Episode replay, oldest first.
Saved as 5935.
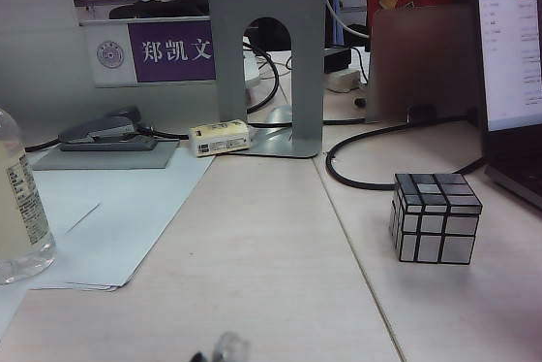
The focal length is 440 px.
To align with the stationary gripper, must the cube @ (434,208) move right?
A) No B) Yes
A
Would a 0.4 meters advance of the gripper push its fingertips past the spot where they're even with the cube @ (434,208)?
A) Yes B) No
A
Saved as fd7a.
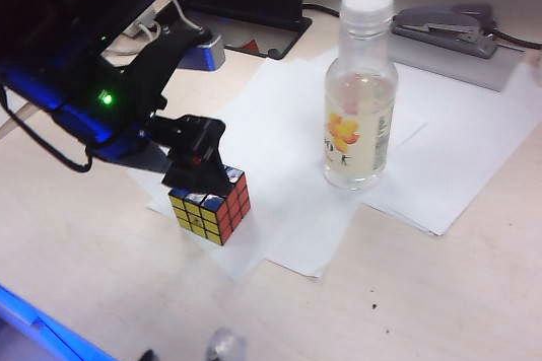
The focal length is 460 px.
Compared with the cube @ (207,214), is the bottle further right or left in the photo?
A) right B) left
A
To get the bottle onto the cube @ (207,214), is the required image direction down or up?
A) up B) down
B
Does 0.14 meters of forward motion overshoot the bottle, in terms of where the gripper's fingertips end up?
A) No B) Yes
A
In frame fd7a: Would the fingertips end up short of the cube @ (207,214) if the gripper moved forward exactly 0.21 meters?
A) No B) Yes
B
